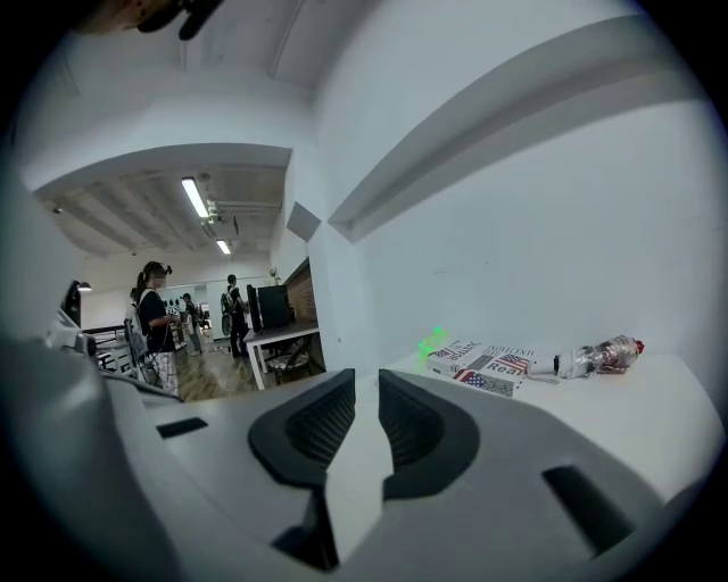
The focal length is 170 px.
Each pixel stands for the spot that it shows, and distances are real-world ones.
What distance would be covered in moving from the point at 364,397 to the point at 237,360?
393.4 cm

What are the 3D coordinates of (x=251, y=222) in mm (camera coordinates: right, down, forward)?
(-2743, -1590, 3611)

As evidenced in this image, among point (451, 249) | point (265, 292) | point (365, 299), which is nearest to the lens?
point (451, 249)

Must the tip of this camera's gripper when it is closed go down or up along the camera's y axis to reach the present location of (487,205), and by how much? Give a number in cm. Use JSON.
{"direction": "up", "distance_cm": 29.8}

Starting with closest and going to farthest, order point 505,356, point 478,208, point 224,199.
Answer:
1. point 505,356
2. point 478,208
3. point 224,199

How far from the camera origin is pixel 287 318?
1.998m

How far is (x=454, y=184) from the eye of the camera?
491 mm

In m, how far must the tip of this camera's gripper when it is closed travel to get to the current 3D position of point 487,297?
0.527

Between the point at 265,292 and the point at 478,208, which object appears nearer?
the point at 478,208

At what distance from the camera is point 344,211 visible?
0.937 metres

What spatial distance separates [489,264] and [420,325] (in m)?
0.377

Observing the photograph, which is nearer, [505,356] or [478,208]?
[505,356]

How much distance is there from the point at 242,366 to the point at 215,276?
342.8 centimetres

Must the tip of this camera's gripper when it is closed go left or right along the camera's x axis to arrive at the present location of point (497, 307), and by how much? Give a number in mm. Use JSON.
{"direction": "right", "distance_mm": 407}

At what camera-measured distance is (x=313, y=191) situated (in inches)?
39.14

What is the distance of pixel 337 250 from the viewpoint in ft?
3.421

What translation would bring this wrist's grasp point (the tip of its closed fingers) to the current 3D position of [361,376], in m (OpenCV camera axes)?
(-0.013, 0.520, 0.914)

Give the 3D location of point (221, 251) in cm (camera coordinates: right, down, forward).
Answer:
(-454.8, -112.8, 447.5)

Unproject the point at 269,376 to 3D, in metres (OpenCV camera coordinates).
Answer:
(-1.410, 1.331, 2.182)

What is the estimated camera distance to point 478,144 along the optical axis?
385 millimetres

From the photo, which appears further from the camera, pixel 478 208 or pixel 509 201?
pixel 478 208

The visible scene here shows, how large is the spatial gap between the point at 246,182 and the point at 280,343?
9.203 feet

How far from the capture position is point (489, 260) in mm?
445

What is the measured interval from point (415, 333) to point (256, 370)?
145.0 centimetres

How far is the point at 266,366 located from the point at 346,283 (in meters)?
2.323

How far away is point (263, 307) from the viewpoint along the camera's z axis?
182.7 cm

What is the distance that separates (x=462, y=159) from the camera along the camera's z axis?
444 millimetres
